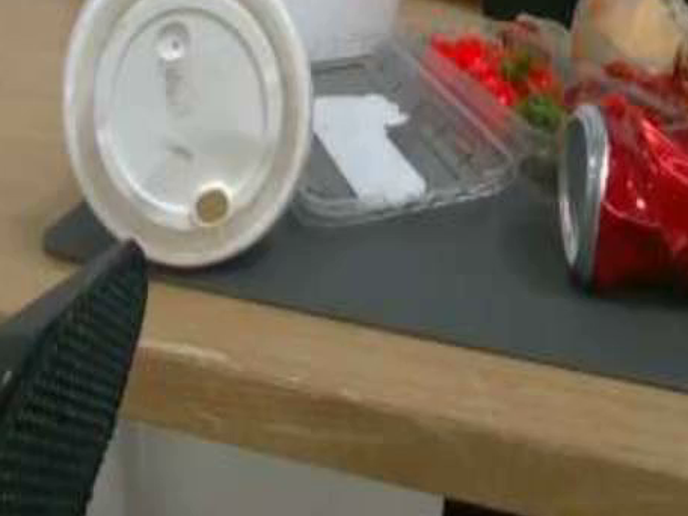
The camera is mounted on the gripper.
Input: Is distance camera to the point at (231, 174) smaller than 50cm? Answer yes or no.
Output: Yes
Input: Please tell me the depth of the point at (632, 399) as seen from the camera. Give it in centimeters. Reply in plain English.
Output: That's 23.5cm.
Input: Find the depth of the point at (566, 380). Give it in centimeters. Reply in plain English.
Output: I'd say 24.2cm.
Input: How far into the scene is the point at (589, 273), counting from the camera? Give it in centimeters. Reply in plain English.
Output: 27.7cm or so.
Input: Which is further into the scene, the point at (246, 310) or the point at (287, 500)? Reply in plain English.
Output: That's the point at (287, 500).
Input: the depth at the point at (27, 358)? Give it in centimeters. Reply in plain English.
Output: It's about 8.9cm away.
